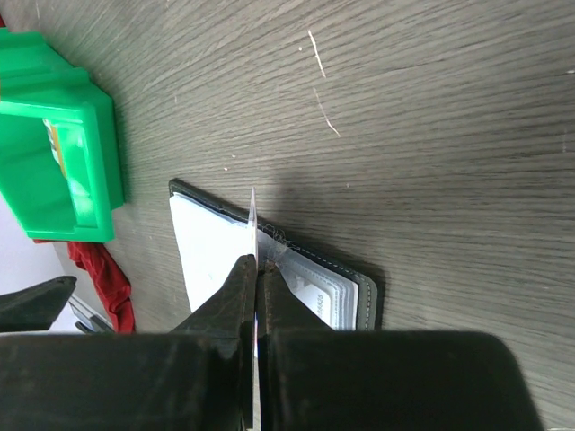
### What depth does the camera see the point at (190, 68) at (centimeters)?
19.4

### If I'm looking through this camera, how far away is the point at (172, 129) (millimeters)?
229

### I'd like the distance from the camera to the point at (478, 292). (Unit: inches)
5.0

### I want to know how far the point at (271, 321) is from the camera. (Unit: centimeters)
8.4

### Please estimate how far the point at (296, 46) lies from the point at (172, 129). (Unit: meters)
0.113

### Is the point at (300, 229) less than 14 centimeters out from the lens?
no

